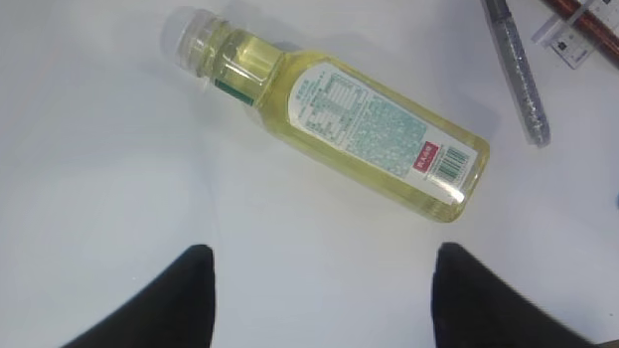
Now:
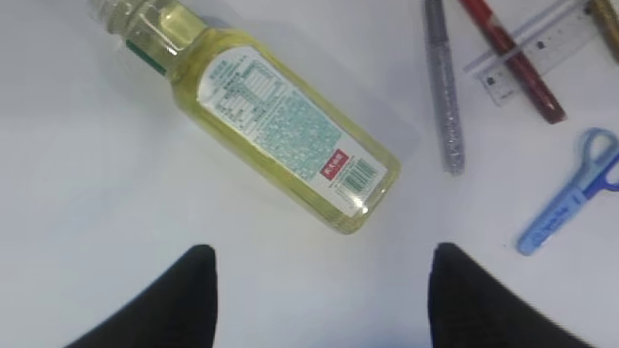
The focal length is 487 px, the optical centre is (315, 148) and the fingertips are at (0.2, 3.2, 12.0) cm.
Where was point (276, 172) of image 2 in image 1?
[370, 174]
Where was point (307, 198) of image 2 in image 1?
[403, 193]
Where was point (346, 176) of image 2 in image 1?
[439, 166]
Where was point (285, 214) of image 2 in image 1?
[380, 213]
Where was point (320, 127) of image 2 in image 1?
[406, 124]
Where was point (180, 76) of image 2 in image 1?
[263, 102]
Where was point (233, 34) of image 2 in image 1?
[307, 54]
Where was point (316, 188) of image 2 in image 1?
[412, 182]
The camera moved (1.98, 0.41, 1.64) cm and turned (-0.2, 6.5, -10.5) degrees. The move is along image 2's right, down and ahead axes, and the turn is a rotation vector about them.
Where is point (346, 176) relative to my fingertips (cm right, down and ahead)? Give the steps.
Match in image 1: (439, 166)
Lens distortion: small
Without the rotation = (439, 166) rotated by (0.2, -6.5, 10.5) degrees = (377, 181)
Parallax in x = 377 − 346 = 31 px
Pixels from centre = 377 − 315 = 62 px
Depth = (focal length × move right − pixels from centre × move ahead) / parallax = (487 × 1.98 − 62 × 1.64) / 31 = (964.26 − 101.68) / 31 = 862.58 / 31 = 27.8 cm
Right of the camera = (x − centre x) × depth / focal length = (346 − 315) × 27.8 / 487 = 1.8 cm
Down from the camera = (y − centre y) × depth / focal length = (176 − 148) × 27.8 / 487 = 1.6 cm
From the fingertips = (right, down, depth) − fingertips = (1.8, 1.6, 27.8) − (0.2, 3.2, 12.0) = (1.6, -1.6, 15.8) cm
Between the fingers? no
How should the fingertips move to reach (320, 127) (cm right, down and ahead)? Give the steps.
Match in image 1: (406, 124)
Lens distortion: small
Without the rotation = (406, 124) rotated by (0.2, -6.5, 10.5) degrees = (353, 134)
Parallax in x = 353 − 320 = 33 px
Pixels from centre = 353 − 315 = 38 px
Depth = (focal length × move right − pixels from centre × move ahead) / parallax = (487 × 1.98 − 38 × 1.64) / 33 = (964.26 − 62.32) / 33 = 901.94 / 33 = 27.3 cm
Right of the camera = (x − centre x) × depth / focal length = (320 − 315) × 27.3 / 487 = 0.3 cm
Down from the camera = (y − centre y) × depth / focal length = (127 − 148) × 27.3 / 487 = -1.2 cm
From the fingertips = (right, down, depth) − fingertips = (0.3, -1.2, 27.3) − (0.2, 3.2, 12.0) = (0.1, -4.4, 15.3) cm
Between the fingers? no
